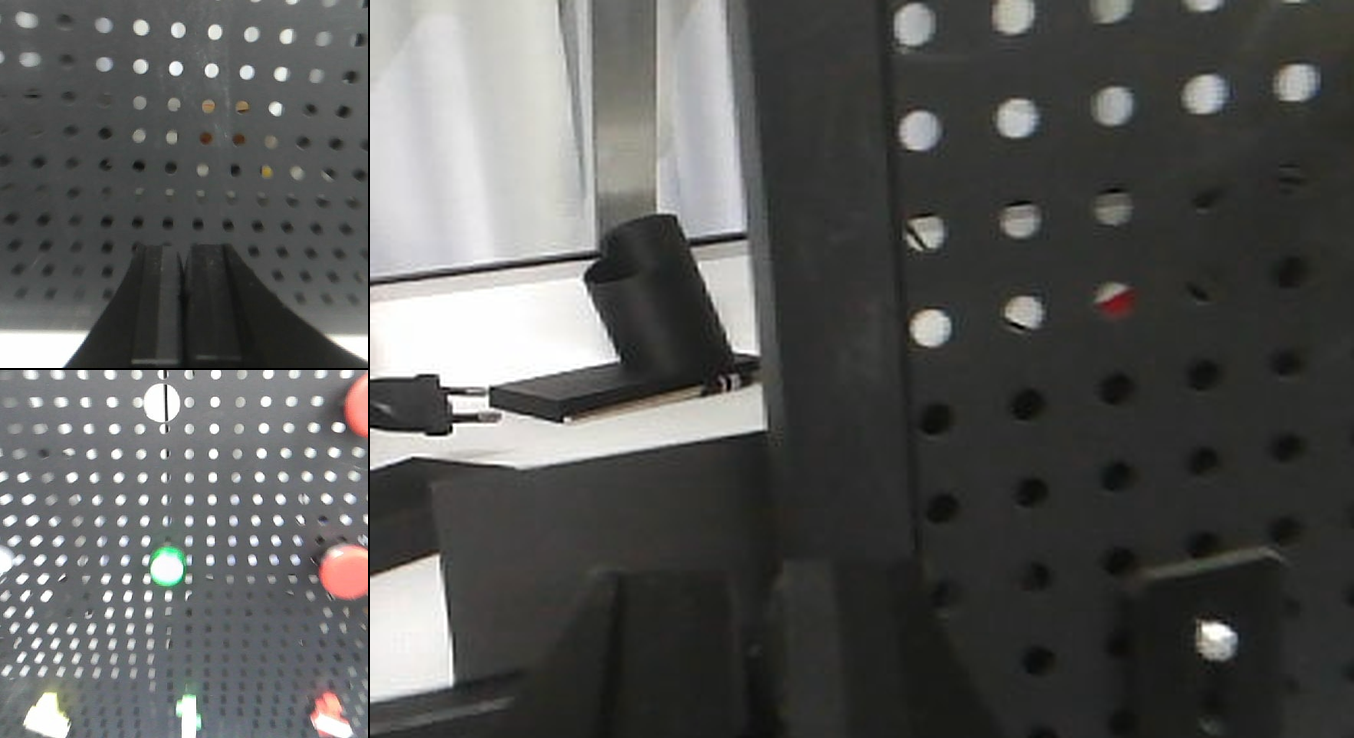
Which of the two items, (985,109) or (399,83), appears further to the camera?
(399,83)

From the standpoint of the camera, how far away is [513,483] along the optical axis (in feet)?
0.845

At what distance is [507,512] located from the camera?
255mm

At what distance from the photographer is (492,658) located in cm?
24.3

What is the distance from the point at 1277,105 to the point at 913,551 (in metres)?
0.094

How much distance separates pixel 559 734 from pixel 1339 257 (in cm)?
17.8

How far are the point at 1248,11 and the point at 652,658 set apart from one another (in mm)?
155

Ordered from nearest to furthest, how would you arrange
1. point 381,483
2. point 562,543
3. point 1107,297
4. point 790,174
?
point 790,174, point 1107,297, point 562,543, point 381,483

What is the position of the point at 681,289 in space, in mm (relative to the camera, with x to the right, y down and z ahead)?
(-82, -36, 570)

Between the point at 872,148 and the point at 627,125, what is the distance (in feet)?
1.612

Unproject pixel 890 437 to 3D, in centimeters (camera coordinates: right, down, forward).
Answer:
(0.5, 1.1, 20.9)

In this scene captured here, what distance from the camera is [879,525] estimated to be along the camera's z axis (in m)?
0.213

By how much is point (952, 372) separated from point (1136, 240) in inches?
1.45

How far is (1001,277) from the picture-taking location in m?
0.207

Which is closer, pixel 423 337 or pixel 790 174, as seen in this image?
pixel 790 174

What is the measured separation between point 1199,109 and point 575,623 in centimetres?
14.7

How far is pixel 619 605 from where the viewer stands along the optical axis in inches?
4.00

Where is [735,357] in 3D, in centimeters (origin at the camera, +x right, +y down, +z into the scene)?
(-6.1, -0.5, 60.5)

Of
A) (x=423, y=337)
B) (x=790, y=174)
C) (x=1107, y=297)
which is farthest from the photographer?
(x=423, y=337)

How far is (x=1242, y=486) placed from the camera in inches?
9.13

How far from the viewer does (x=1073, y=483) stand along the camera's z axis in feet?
0.729

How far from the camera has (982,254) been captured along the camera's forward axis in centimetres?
20.5

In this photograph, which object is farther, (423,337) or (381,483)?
(423,337)
